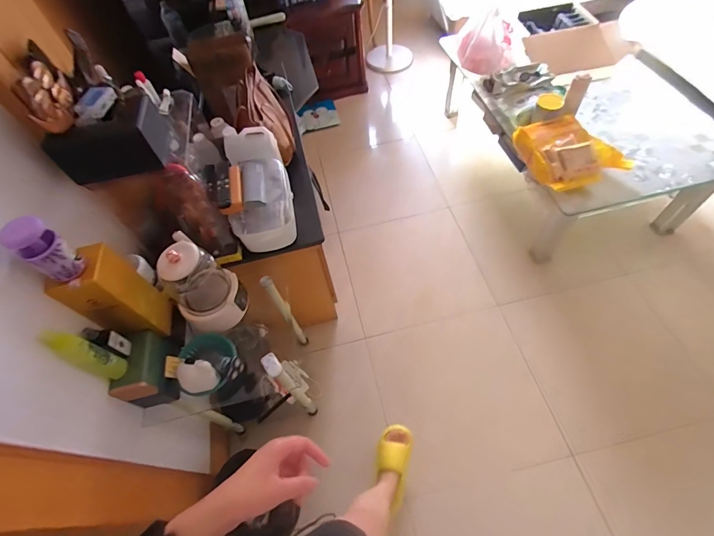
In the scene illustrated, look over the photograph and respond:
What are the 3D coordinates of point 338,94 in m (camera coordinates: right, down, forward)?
(-0.119, -1.145, 2.410)

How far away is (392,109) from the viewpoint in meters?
2.650

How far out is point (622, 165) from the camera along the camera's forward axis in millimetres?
1302

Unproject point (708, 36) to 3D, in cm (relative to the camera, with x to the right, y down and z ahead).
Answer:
(179.1, -118.2, 186.4)

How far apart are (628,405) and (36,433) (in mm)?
1741

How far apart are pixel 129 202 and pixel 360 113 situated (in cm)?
161.2

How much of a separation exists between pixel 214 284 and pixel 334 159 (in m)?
1.357

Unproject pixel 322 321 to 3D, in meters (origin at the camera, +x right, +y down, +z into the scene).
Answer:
(-0.139, 0.215, 1.454)

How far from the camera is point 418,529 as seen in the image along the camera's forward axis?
3.799 feet

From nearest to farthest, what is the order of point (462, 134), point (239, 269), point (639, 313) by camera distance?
point (239, 269), point (639, 313), point (462, 134)

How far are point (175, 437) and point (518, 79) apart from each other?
1782mm

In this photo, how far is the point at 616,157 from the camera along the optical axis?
1.313m

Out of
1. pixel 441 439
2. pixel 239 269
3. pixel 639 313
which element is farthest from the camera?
pixel 639 313

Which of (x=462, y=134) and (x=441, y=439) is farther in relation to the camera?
(x=462, y=134)

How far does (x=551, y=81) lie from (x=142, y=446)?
193.5cm

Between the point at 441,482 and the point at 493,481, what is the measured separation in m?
0.171

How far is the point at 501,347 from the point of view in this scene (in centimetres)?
146.5

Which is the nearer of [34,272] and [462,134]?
[34,272]

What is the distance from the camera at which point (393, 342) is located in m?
1.497

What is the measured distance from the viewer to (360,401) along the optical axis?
4.439 ft

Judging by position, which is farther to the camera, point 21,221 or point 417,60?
point 417,60

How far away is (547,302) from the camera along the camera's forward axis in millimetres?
1550

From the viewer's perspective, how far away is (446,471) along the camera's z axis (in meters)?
1.232
